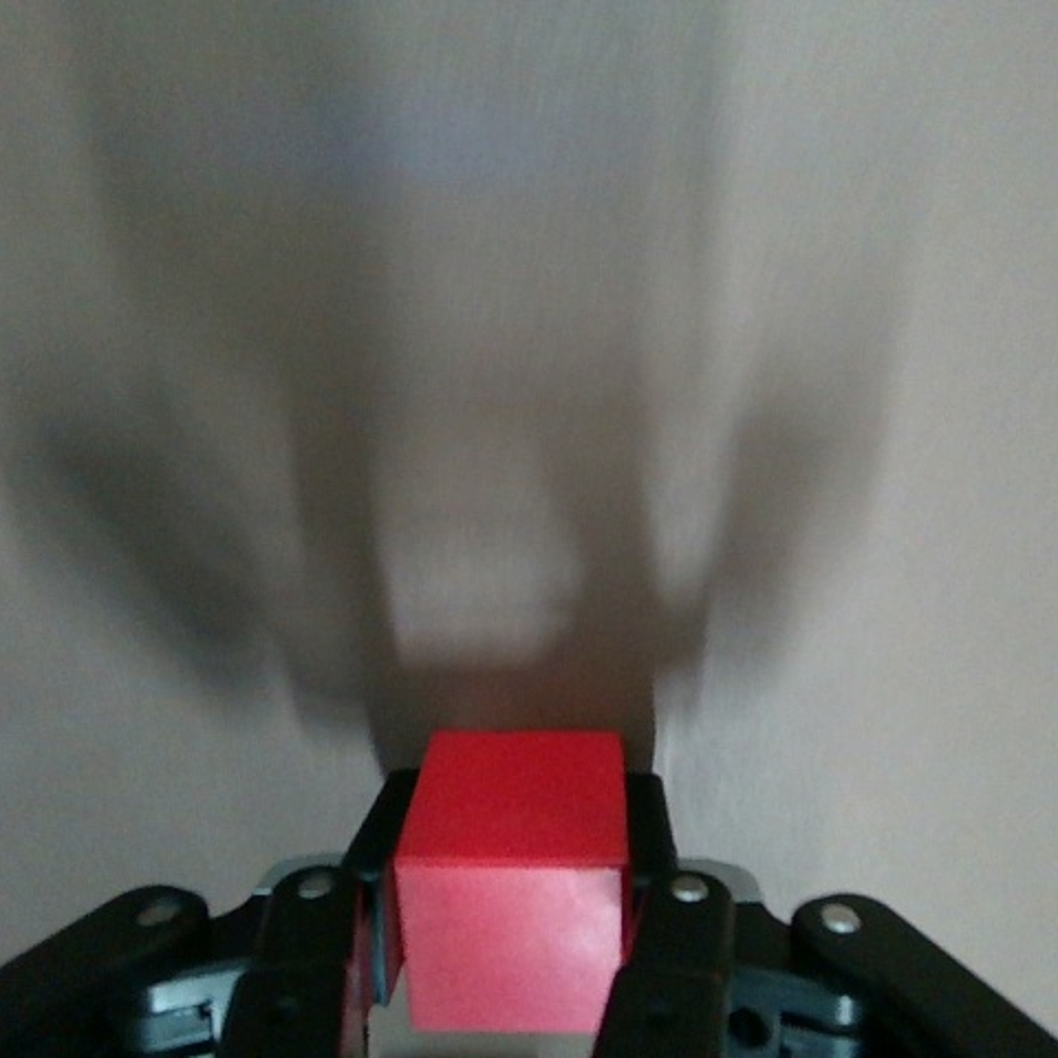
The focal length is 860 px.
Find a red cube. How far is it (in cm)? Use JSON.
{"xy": [514, 843], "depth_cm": 13.0}
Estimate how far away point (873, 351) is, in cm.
12.9
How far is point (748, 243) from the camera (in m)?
0.123
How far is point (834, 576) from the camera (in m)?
0.146
